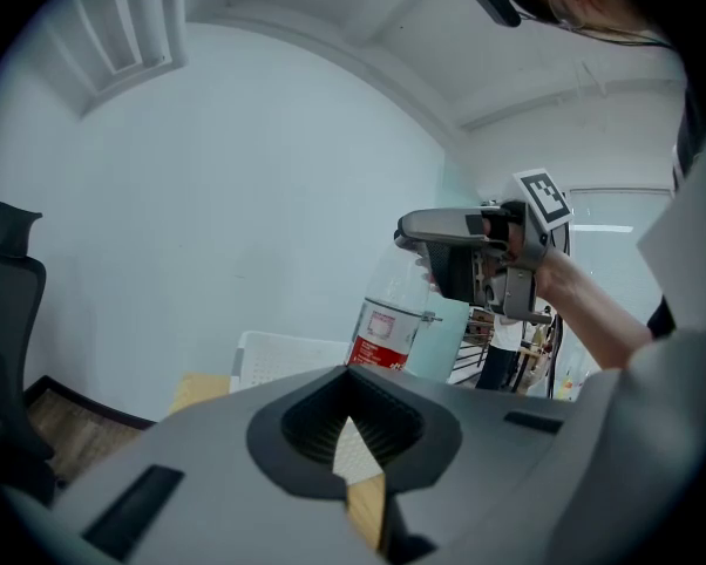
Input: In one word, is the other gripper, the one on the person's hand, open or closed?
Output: Closed
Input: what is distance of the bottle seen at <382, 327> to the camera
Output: 149 millimeters.
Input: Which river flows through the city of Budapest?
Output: The Danube
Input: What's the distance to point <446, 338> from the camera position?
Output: 1524 millimeters.
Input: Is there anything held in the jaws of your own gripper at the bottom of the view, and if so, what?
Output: No, nothing visible
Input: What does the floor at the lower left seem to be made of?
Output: Wood or wood-look planks
